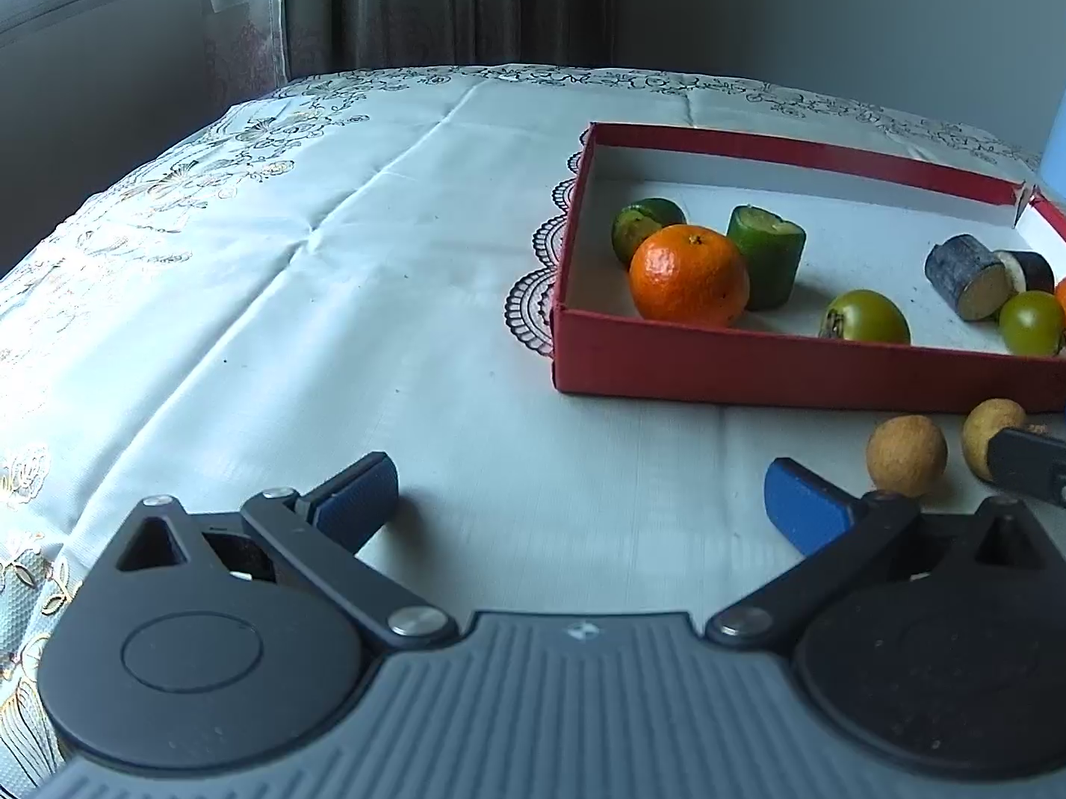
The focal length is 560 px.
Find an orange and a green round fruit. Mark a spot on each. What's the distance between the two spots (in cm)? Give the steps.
Orange: at (686, 272), depth ≈ 19.0 cm
Green round fruit: at (857, 316), depth ≈ 17.6 cm
Offset across the image ≈ 6.0 cm
Depth offset = 19.0 - 17.6 = 1.4 cm
Total distance = √(offset across the image² + depth offset²) = √(6.0² + 1.4²) = 6.2 cm
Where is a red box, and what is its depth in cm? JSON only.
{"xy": [869, 211], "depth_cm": 30.9}
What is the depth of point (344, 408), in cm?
17.6
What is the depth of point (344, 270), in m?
0.243
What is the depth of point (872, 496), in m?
0.097
